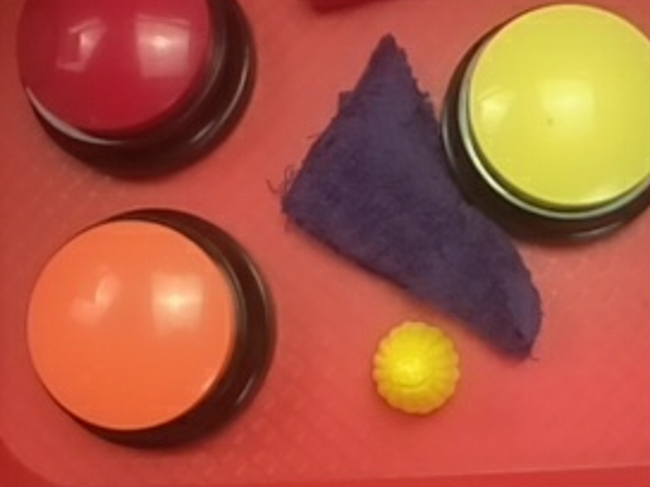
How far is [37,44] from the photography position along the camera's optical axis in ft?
0.985

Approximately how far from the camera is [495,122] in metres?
0.266

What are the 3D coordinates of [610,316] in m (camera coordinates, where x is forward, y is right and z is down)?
(0.283, 0.106, 0.026)

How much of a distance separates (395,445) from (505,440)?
4.1 centimetres

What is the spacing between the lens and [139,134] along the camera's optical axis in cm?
30.1

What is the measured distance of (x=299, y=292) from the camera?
0.301m

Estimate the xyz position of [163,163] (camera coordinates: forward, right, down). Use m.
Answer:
(0.313, -0.061, -0.030)

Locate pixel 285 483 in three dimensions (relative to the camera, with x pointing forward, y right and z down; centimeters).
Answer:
(28.9, -1.6, 8.8)

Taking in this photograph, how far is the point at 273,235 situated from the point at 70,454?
0.366 feet

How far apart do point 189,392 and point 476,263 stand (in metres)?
0.107

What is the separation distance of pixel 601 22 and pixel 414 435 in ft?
0.529

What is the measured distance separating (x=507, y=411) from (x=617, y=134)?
0.107 meters

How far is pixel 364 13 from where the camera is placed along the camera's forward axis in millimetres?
317

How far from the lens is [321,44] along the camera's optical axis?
31.7 cm

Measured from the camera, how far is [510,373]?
0.285 meters

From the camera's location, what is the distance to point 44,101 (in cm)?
30.3

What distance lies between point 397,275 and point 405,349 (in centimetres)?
3.5

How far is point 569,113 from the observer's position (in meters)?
0.261
